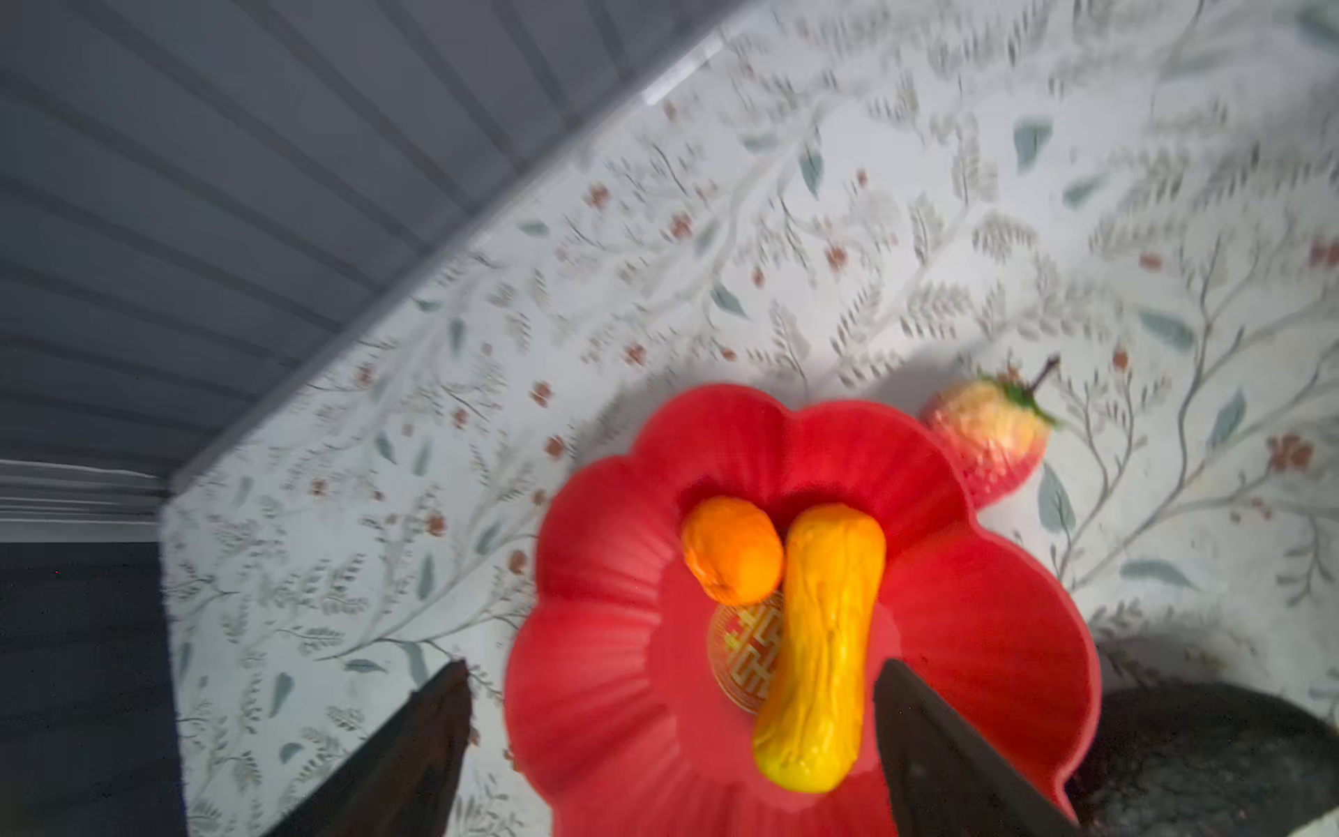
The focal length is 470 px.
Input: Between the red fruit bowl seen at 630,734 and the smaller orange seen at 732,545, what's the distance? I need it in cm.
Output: About 11.8 cm.
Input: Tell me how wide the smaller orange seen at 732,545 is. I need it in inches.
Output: 1.9 in wide.
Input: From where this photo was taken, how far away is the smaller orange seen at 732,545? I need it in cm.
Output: Depth: 22.5 cm.
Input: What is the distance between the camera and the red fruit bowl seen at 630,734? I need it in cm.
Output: The camera is 25.3 cm from the red fruit bowl seen at 630,734.
